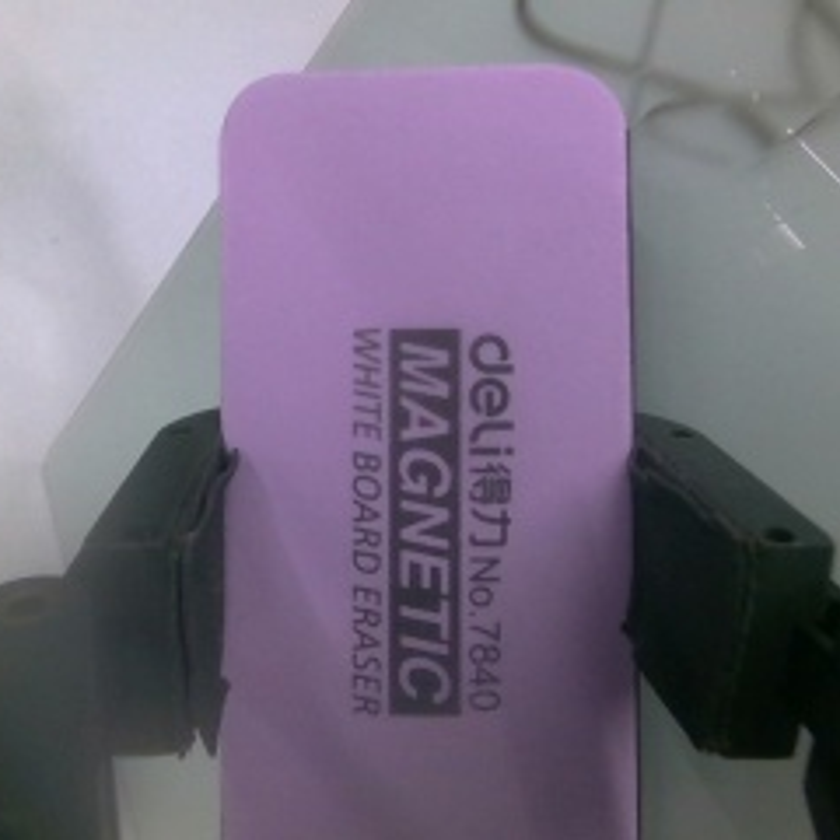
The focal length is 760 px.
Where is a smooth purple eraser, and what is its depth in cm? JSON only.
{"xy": [432, 705], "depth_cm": 8.6}
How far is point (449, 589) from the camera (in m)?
0.086
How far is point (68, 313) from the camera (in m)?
0.292
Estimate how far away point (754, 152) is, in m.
0.100
